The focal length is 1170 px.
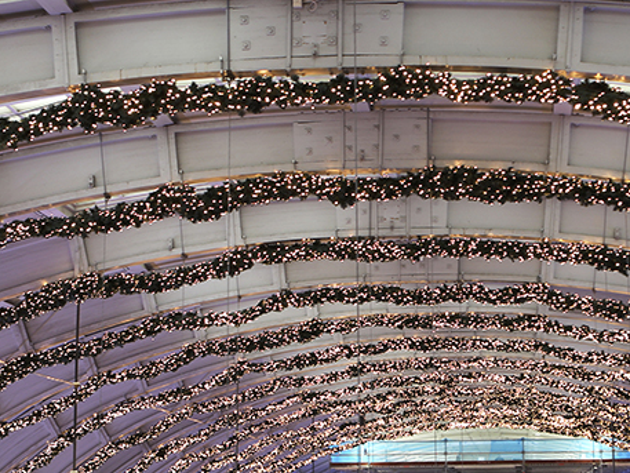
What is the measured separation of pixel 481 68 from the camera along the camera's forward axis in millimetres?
12424

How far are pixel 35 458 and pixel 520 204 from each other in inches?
609

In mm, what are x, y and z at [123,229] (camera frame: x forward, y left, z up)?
(17955, 2805, 100)

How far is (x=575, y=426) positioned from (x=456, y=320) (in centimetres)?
1717

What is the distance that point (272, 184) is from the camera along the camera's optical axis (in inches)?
612

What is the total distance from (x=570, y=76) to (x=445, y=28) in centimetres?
146

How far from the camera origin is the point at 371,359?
106 feet

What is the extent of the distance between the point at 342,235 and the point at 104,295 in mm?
3826

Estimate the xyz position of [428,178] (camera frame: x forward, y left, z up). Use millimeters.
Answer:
(14876, -1443, 737)

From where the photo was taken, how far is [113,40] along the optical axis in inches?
521

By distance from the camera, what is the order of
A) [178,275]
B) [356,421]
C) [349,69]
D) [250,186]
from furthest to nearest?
[356,421] > [178,275] > [250,186] > [349,69]

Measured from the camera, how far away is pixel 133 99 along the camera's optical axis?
12.7m

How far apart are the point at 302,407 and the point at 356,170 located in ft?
71.2

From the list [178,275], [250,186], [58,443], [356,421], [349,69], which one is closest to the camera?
[349,69]

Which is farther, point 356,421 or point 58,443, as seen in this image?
point 356,421

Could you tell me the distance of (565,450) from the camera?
172 feet

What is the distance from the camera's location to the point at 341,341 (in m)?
29.0

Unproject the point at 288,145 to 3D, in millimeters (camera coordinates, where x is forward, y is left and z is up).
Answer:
(15719, 327, 1204)

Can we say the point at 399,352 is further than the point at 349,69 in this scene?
Yes

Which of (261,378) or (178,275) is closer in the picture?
(178,275)

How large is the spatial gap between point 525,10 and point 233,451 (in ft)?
94.5

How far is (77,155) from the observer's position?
637 inches

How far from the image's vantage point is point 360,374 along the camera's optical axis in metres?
33.2
